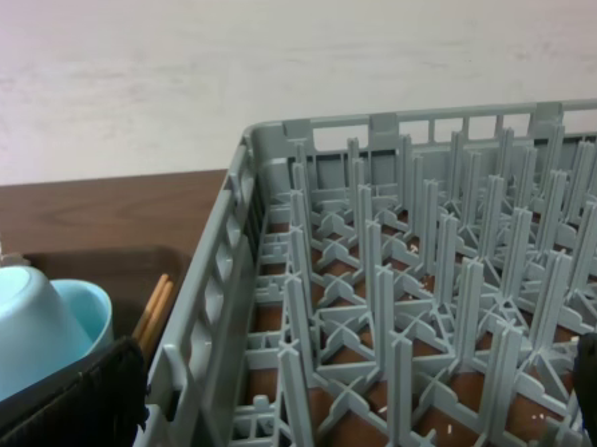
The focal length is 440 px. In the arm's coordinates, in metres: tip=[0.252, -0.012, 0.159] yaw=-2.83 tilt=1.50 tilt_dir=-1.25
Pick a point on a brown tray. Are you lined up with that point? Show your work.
Brown tray: at (123, 269)
Spot straight below the gripper: below the image
Error right in the image ~ -0.233 m
Error up in the image ~ 0.269 m
Image right, in the arm's axes = (cos(yaw), sin(yaw)) = (cos(-2.83), sin(-2.83)) = (-0.952, -0.307)
Image up, in the arm's axes = (-sin(yaw), cos(yaw)) = (0.307, -0.952)
Move = error right * image right + error up * image up = -0.233 * (-0.952, -0.307) + 0.269 * (0.307, -0.952) = (0.304, -0.185) m
Goal = tip + move = (0.252, -0.012) + (0.304, -0.185) = (0.556, -0.197) m
Distance to move = sqrt(0.304**2 + (-0.185)**2) = 0.356 m
Lined up (within 0.02 m)? 0.356 >= 0.02, so no
